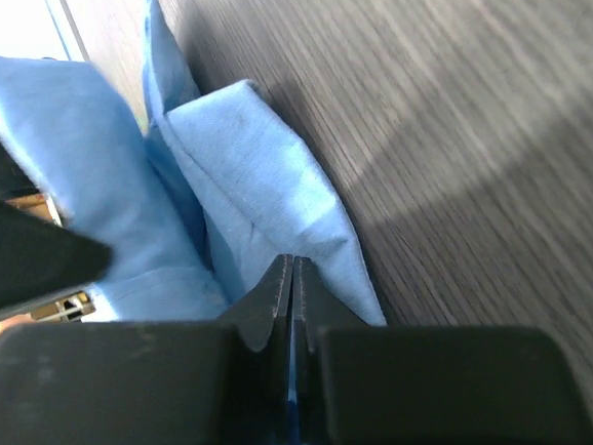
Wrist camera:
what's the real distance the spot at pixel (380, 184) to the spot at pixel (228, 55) about 9 cm
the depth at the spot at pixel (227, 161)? about 15 cm
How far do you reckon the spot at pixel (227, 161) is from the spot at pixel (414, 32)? about 8 cm
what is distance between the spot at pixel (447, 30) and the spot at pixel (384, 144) about 3 cm
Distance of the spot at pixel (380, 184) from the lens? about 11 cm
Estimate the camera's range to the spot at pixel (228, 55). about 16 cm
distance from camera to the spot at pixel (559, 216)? about 7 cm
